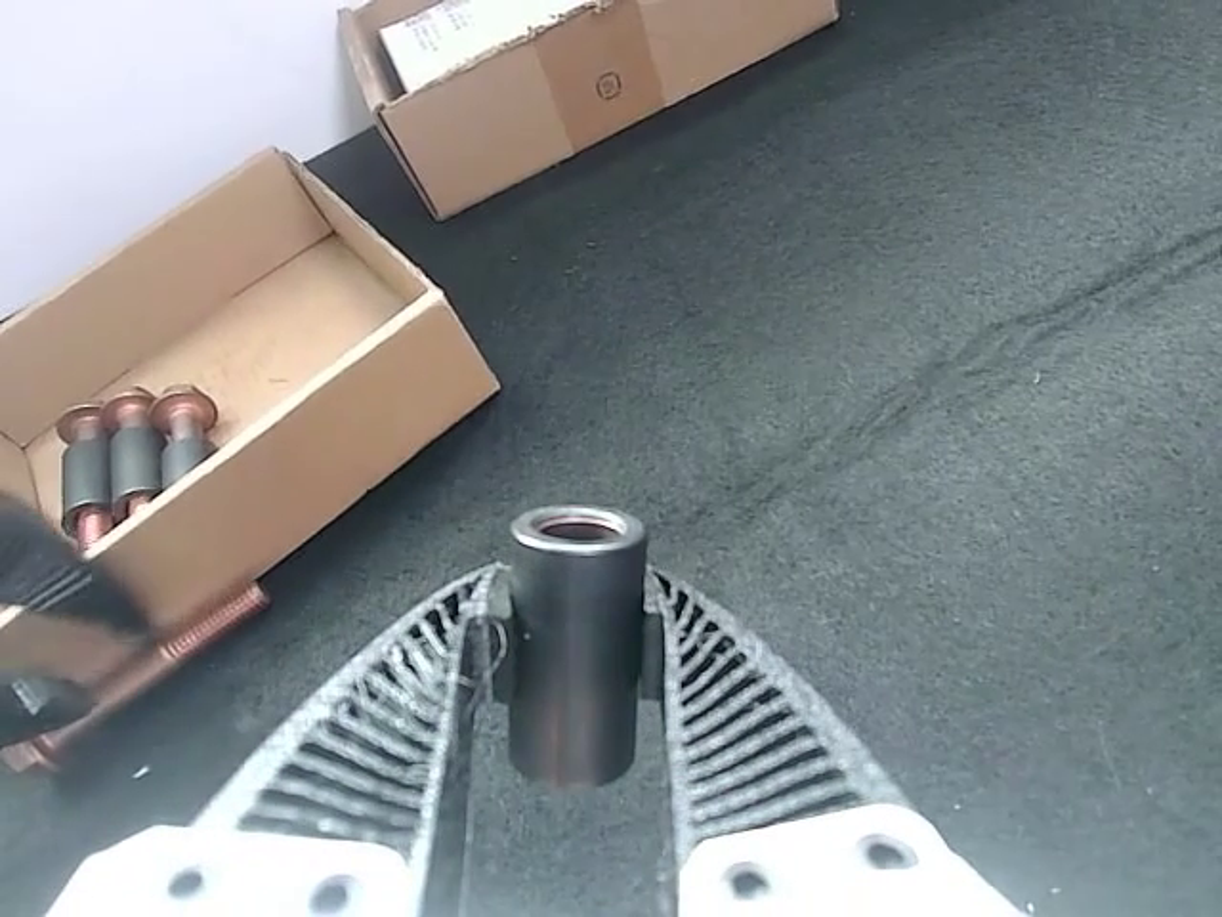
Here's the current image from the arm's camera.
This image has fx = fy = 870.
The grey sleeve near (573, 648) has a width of 1.9 cm.
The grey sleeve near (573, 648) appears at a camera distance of 11.9 cm.
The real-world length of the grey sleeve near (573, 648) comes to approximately 4.0 cm.
